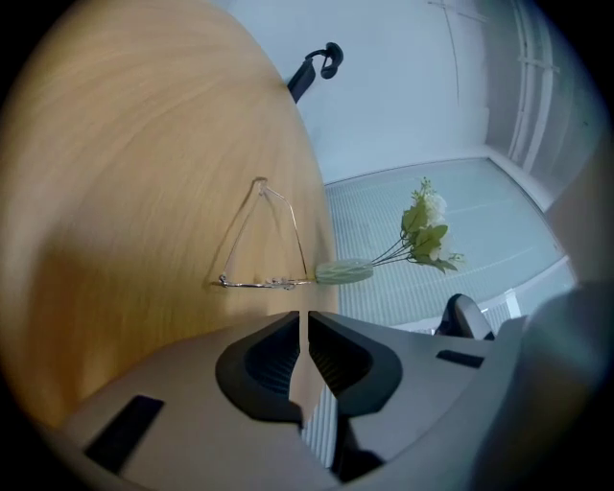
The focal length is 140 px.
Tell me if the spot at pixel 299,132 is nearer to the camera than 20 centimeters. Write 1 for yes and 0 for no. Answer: 0
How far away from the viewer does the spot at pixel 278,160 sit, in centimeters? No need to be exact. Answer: ~23 centimeters
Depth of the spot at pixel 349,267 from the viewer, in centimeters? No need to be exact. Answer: ~29 centimeters
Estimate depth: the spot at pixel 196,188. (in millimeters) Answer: ~86 millimeters
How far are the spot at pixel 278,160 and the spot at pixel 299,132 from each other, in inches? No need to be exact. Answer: ~13 inches
